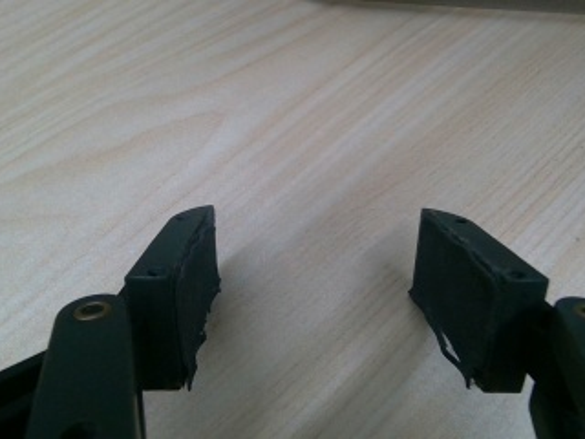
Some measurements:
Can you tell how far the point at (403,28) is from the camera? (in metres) 0.160 meters
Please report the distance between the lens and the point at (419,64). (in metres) 0.150 meters
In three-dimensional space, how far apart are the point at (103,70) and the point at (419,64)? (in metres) 0.118 meters
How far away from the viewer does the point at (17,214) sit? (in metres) 0.118 meters
